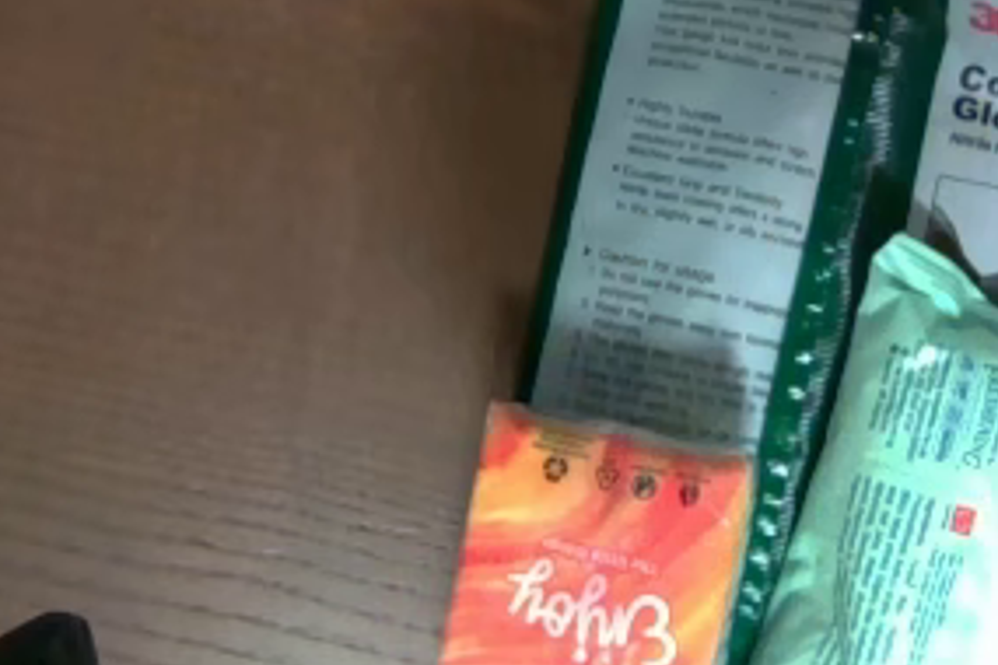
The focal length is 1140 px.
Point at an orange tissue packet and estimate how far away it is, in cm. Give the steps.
Position in the image: (586, 624)
Opposite edges: (453, 609), (720, 663)
Apparent size = √((720 - 453)² + (663 - 609)²) = 272 px
Actual size ≈ 5.0 cm
Distance = focal length · actual size / apparent size = 1140 · 5.0 / 272 = 21.0 cm
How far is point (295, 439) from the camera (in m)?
0.246
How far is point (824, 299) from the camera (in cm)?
24.0
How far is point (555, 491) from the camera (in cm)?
20.8
